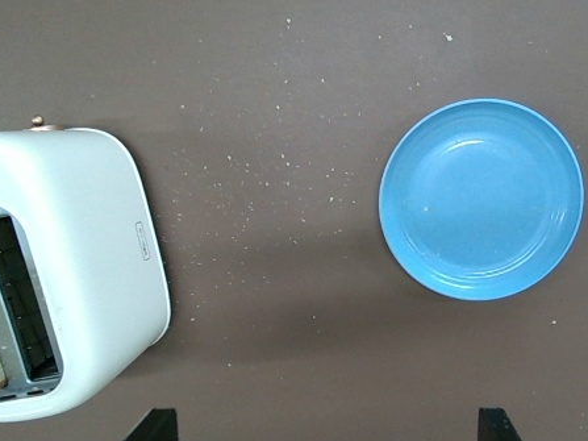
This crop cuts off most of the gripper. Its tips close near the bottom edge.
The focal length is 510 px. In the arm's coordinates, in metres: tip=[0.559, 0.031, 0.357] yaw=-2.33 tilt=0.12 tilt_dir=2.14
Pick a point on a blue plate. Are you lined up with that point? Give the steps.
Blue plate: pixel (482, 195)
Going straight down, the gripper lands at: (362, 213)
Gap right in the image ≈ 0.120 m
Gap up in the image ≈ 0.017 m
Image right, in the arm's axes = (cos(yaw), sin(yaw)) = (cos(-2.33), sin(-2.33)) = (-0.688, -0.725)
Image up, in the arm's axes = (-sin(yaw), cos(yaw)) = (0.725, -0.688)
Move = gap right × image right + gap up × image up = 0.120 × (-0.688, -0.725) + 0.017 × (0.725, -0.688) = (-0.070, -0.099) m
Goal = tip + move = (0.559, 0.031) + (-0.070, -0.099) = (0.489, -0.068) m
Length of the move = √((-0.070)² + (-0.099)²) = 0.121 m
Lined up (within 0.02 m)? 0.121 ≥ 0.02, so no
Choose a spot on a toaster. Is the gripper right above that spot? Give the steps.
Toaster: pixel (44, 202)
Going straight down, the gripper lands at: (362, 213)
Gap right in the image ≈ -0.225 m
Gap up in the image ≈ 0.042 m
Image right, in the arm's axes = (cos(yaw), sin(yaw)) = (cos(-2.33), sin(-2.33)) = (-0.688, -0.725)
Image up, in the arm's axes = (-sin(yaw), cos(yaw)) = (0.725, -0.688)
Move = gap right × image right + gap up × image up = -0.225 × (-0.688, -0.725) + 0.042 × (0.725, -0.688) = (0.185, 0.134) m
Goal = tip + move = (0.559, 0.031) + (0.185, 0.134) = (0.744, 0.165) m
Length of the move = √(0.185² + 0.134²) = 0.228 m
Lined up (within 0.02 m)? 0.228 ≥ 0.02, so no
